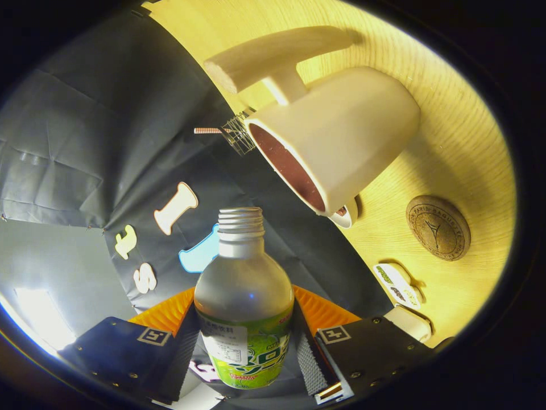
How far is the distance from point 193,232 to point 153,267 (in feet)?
1.22

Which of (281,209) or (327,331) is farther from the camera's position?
(281,209)

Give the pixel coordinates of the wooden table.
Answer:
[467, 131]

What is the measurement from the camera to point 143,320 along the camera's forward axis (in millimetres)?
63

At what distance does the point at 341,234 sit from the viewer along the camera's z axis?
1.915 ft

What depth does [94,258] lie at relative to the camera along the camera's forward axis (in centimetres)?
88.5

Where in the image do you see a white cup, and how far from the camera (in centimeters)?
[336, 142], 6.0 centimeters

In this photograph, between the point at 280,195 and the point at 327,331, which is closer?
the point at 327,331

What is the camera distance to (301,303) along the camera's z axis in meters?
0.10

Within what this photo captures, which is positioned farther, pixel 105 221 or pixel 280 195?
pixel 105 221

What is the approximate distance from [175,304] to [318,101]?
145 mm

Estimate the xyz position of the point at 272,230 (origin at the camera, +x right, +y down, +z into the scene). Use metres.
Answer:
(0.000, 0.104, 0.655)

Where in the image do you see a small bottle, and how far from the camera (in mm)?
(243, 307), 82 mm

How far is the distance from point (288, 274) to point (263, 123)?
2.038ft

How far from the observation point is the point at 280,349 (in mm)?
94

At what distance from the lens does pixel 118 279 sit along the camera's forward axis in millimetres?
919

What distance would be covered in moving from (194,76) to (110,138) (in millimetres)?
564

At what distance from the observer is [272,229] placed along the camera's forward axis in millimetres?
656

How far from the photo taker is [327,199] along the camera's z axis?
0.219 ft

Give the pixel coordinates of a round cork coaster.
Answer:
(438, 228)

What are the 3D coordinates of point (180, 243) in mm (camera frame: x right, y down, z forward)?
(-420, 202, 765)
